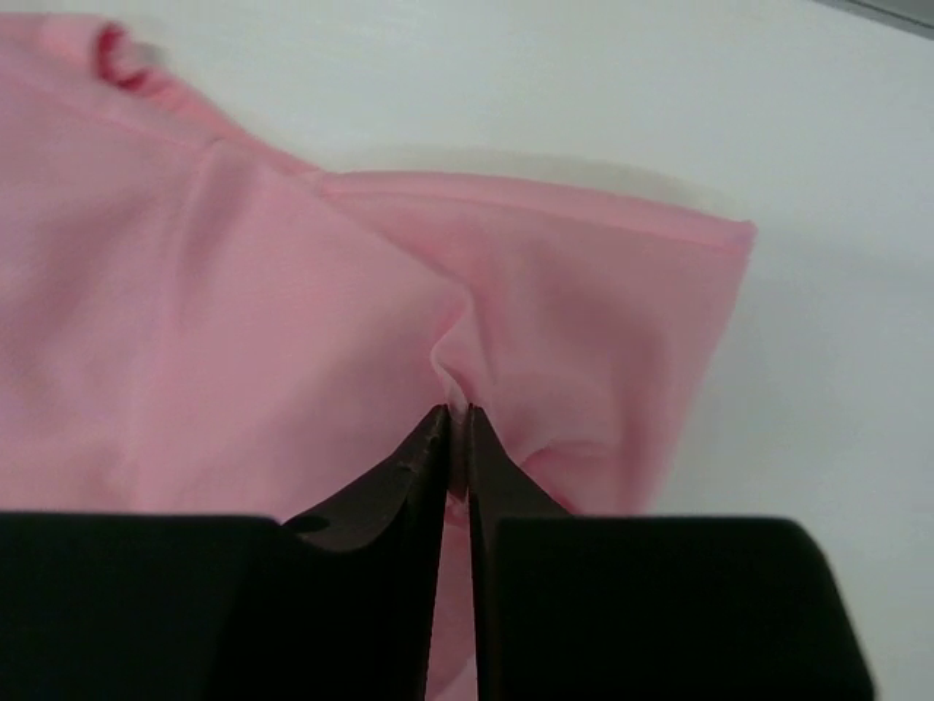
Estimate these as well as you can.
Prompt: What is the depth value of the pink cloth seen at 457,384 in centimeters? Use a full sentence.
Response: The distance from the camera to the pink cloth seen at 457,384 is 16.3cm.

